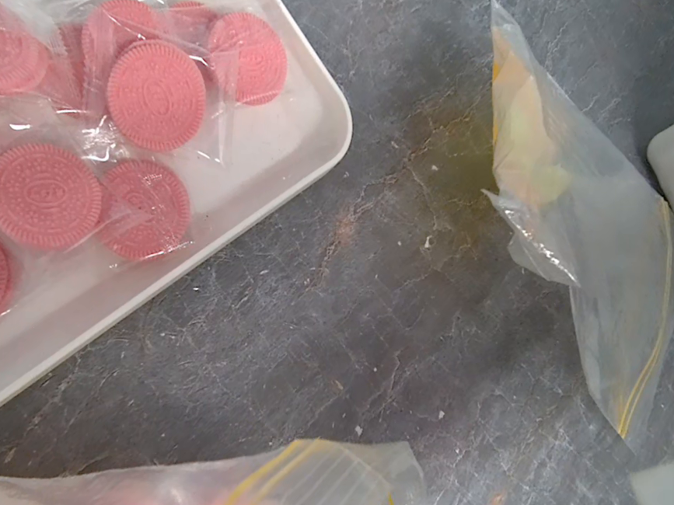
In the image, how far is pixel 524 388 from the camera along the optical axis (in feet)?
1.060

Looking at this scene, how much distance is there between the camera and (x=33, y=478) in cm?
18.3

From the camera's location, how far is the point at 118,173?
22.9cm

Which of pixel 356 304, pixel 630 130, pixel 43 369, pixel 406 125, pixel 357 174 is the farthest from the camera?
pixel 630 130

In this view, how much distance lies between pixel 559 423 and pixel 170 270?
25.1 cm

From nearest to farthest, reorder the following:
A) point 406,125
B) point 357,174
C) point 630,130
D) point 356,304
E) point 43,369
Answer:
point 43,369, point 356,304, point 357,174, point 406,125, point 630,130

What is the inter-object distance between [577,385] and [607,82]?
23.0 cm

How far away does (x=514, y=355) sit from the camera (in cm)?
32.6

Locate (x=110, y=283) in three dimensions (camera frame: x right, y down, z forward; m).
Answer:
(-0.104, 0.013, 0.231)

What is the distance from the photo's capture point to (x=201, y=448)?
234mm

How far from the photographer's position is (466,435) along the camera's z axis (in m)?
0.297

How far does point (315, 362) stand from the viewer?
0.885ft

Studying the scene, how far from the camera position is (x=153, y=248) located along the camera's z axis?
232 millimetres

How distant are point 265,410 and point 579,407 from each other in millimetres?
208

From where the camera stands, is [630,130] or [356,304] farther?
[630,130]

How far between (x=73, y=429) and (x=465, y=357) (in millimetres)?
213

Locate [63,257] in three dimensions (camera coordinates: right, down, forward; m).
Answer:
(-0.123, 0.002, 0.225)

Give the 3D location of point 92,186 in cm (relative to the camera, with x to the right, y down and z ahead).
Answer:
(-10.4, -2.6, 21.5)

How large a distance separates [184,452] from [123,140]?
137mm

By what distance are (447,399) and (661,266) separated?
0.683ft

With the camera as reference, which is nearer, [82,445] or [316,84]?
[82,445]

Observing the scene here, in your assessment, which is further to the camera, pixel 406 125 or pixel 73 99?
pixel 406 125

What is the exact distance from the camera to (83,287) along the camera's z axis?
227 millimetres
